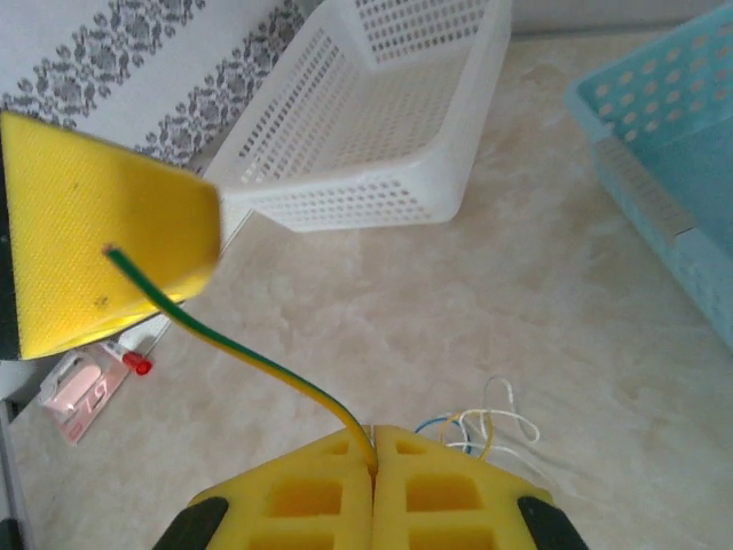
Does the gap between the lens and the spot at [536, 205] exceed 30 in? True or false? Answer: false
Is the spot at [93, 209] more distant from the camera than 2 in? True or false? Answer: true
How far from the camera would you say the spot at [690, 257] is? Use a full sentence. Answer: The range from the camera to the spot at [690, 257] is 7.8 in.
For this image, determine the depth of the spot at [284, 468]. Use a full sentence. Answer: Seen from the camera, the spot at [284, 468] lies at a depth of 2.9 in.
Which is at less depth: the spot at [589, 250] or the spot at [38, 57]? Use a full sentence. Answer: Depth-wise, of the spot at [589, 250] and the spot at [38, 57], the nearer is the spot at [589, 250].
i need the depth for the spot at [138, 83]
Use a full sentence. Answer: In this image, the depth of the spot at [138, 83] is roughly 23.4 in.
